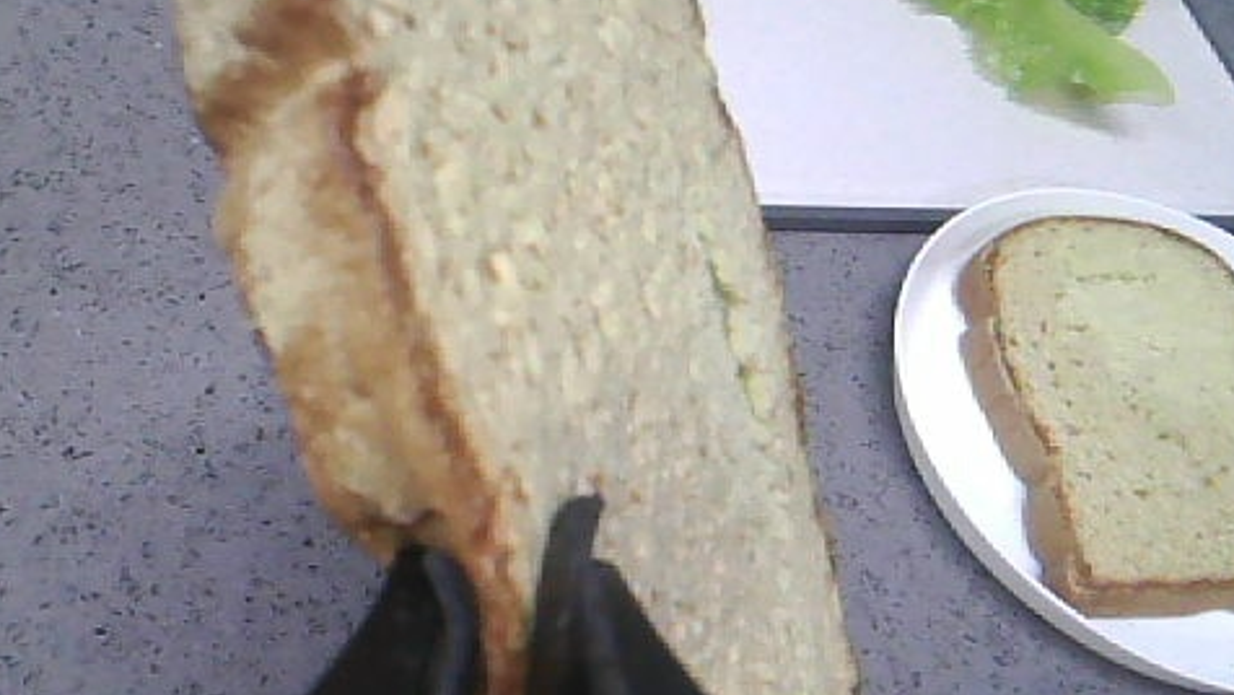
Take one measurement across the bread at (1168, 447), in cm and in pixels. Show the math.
Real size ≈ 13.7 cm
Endpoints: (1086, 218), (1226, 609)
Apparent size = sqrt((1226 - 1086)^2 + (609 - 218)^2) = 415 px
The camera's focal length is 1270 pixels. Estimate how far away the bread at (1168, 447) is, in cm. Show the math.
Depth = focal length * real size / apparent size = 1270 * 13.7 / 415 = 41.9 cm
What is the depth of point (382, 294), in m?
0.114
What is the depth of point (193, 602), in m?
0.324
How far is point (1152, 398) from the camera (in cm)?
39.5
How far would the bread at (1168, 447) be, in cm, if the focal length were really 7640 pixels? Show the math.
Depth = focal length * real size / apparent size = 7640 * 13.7 / 415 = 252.2 cm
